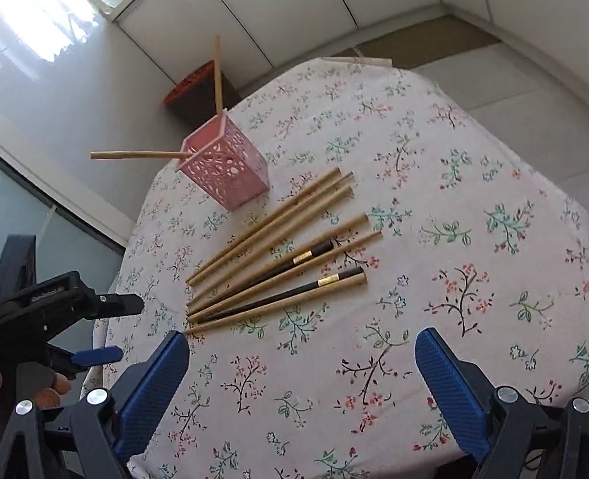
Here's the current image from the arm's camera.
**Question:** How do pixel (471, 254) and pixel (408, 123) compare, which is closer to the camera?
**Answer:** pixel (471, 254)

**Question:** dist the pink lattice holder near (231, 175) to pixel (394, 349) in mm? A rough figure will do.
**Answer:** 270mm

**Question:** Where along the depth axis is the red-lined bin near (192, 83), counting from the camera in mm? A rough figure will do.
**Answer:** 894mm

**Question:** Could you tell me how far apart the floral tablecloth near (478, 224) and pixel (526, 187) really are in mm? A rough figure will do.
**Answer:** 62mm

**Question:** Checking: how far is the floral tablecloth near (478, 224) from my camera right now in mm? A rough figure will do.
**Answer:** 213mm

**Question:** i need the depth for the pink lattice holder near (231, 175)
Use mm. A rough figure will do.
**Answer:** 357mm

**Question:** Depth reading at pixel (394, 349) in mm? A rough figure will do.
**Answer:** 201mm

